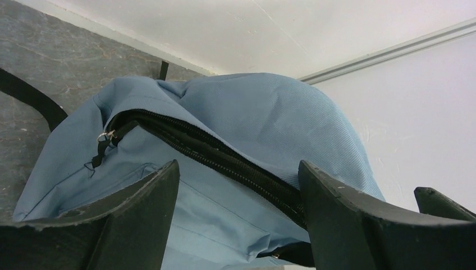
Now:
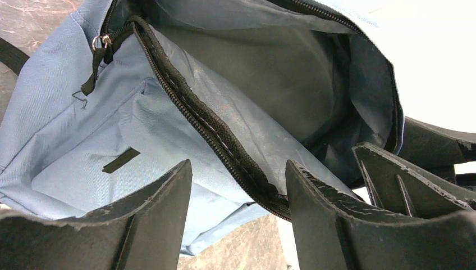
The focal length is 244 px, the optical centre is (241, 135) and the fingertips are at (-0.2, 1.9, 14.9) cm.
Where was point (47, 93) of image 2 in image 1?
[67, 156]
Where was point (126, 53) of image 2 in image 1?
[128, 143]
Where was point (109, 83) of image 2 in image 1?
[113, 163]
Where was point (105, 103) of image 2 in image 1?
[110, 175]
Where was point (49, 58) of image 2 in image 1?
[71, 130]
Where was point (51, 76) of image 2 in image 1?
[72, 144]
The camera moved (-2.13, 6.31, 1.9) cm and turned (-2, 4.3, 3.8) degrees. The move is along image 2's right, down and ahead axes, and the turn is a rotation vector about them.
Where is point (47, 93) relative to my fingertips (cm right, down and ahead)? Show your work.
Match in image 1: (67, 156)
Lens distortion: small
With the camera's turn undone = (67, 156) rotated by (2, -4.3, -3.8) degrees = (40, 161)
Disparity in y = 161 - 93 = 68 px
Pixels from centre = 161 - 135 = 26 px
Depth = (focal length * move down - pixels from centre * move ahead) / disparity = (244 * 6.31 - 26 * 1.9) / 68 = (1539.64 - 49.4) / 68 = 1490.24 / 68 = 21.9 cm
Right of the camera ≈ -17.7 cm
Down from the camera ≈ -3.8 cm
Offset = (right, down, depth) - fingertips = (-17.7, -3.8, 21.9) - (-0.2, 1.9, 14.9) = (-17.5, -5.7, 7.0) cm
Between the fingers? no
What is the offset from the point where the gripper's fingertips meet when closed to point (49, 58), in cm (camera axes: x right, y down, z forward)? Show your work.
Match in image 1: (71, 130)
Lens distortion: small
With the camera's turn undone = (71, 130) rotated by (2, -4.3, -3.8) degrees = (42, 134)
Disparity in y = 134 - 58 = 76 px
Pixels from centre = 134 - 135 = -1 px
Depth = (focal length * move down - pixels from centre * move ahead) / disparity = (244 * 6.31 - (-1) * 1.9) / 76 = (1539.64 - (-1.9)) / 76 = 1541.54 / 76 = 20.3 cm
Right of the camera ≈ -16.3 cm
Down from the camera ≈ -6.5 cm
Offset = (right, down, depth) - fingertips = (-16.3, -6.5, 20.3) - (-0.2, 1.9, 14.9) = (-16.1, -8.4, 5.4) cm
Between the fingers? no
